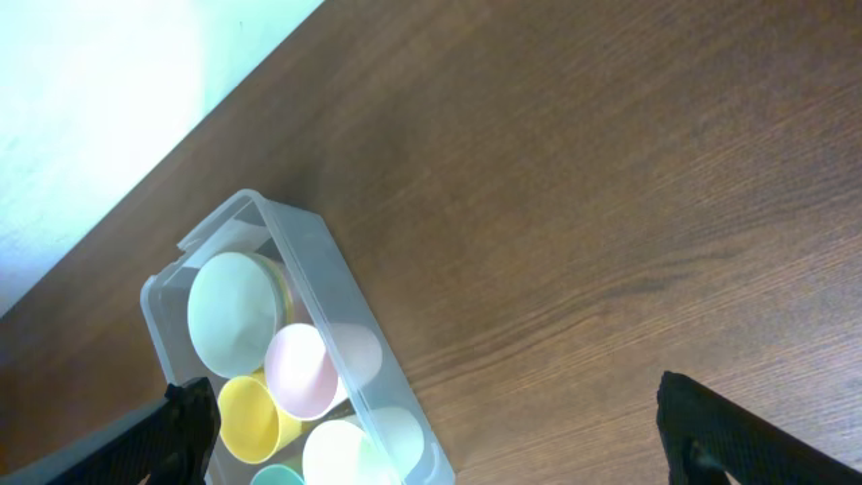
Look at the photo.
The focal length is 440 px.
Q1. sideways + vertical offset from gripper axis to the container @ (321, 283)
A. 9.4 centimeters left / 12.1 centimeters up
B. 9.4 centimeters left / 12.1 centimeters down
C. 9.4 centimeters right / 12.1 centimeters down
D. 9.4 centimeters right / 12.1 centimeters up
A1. B

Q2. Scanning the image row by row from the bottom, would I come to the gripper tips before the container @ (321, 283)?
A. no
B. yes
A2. B

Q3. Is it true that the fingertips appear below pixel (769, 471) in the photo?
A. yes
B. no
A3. B

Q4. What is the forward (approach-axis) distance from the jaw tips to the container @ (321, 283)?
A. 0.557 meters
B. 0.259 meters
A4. B

